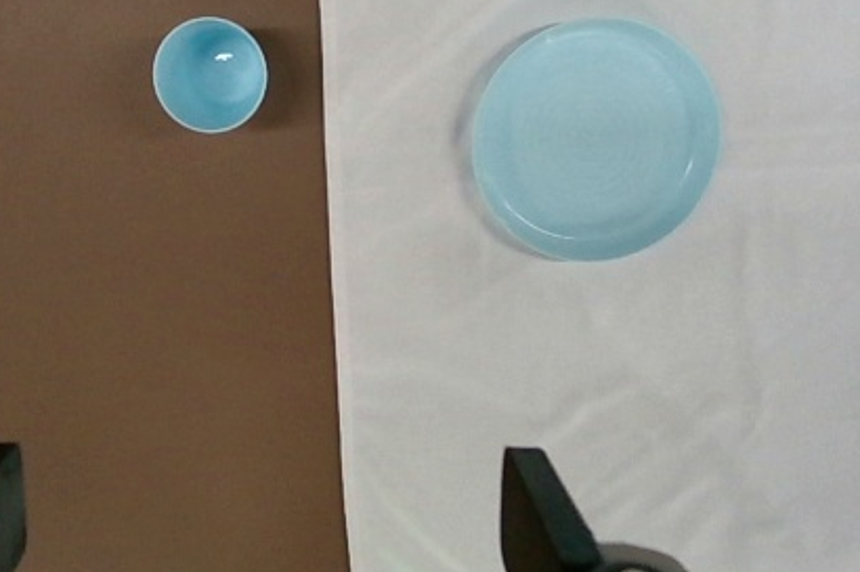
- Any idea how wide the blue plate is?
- 19.0 cm
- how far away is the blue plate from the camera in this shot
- 62.1 cm from the camera.
